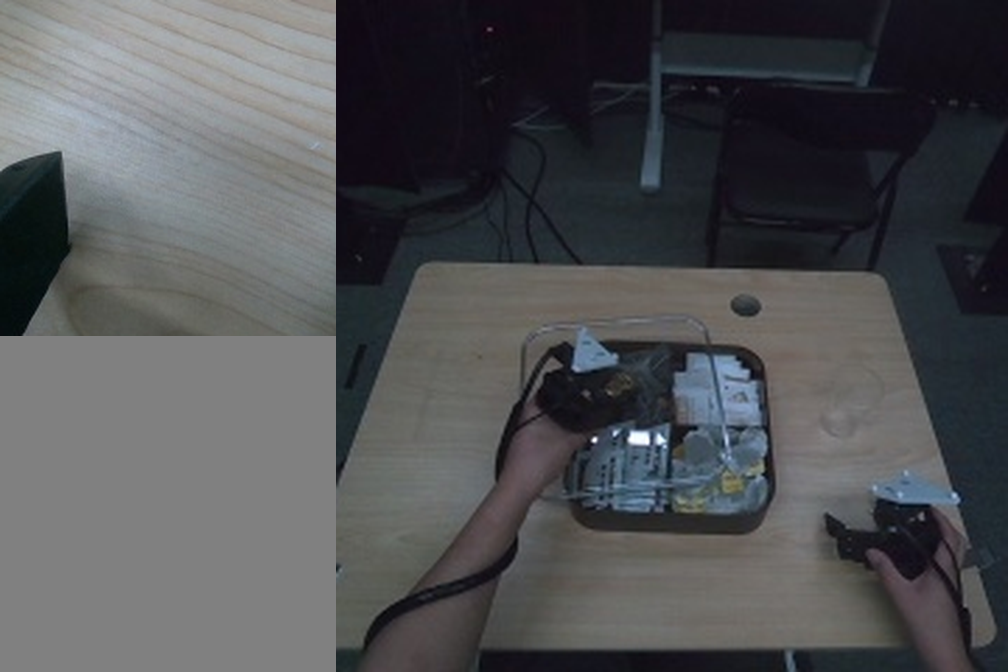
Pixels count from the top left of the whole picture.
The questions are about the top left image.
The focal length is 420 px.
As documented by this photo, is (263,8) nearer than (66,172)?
No

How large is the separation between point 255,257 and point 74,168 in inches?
2.00

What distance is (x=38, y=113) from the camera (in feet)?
0.392

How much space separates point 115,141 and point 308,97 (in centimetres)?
5.5

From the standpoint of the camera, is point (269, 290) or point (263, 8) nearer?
point (269, 290)

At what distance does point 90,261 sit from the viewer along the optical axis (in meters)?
0.100

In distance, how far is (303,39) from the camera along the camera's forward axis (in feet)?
0.417

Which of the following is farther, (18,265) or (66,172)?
(66,172)

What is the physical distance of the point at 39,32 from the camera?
0.134 meters

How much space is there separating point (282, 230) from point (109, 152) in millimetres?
48

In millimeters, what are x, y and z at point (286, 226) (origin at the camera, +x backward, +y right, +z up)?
(-101, 29, -14)

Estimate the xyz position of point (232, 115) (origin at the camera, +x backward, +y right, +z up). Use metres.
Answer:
(-0.116, 0.018, 0.015)

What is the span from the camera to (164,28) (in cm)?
13.2

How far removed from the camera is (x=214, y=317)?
0.093 m

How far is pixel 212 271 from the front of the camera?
0.097 metres

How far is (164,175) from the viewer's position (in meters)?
0.109

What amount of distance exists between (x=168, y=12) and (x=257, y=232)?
0.252 ft

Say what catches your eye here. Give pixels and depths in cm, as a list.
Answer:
- counter (245,84): 12.1 cm
